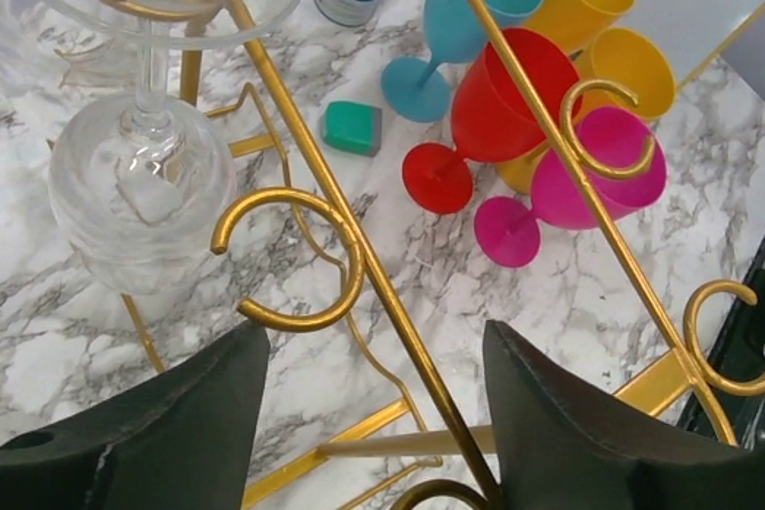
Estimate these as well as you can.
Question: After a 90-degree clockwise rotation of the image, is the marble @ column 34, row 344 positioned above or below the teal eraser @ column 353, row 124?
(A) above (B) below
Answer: A

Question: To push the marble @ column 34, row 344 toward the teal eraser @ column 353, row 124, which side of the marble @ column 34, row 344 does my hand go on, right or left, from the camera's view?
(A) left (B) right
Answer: A

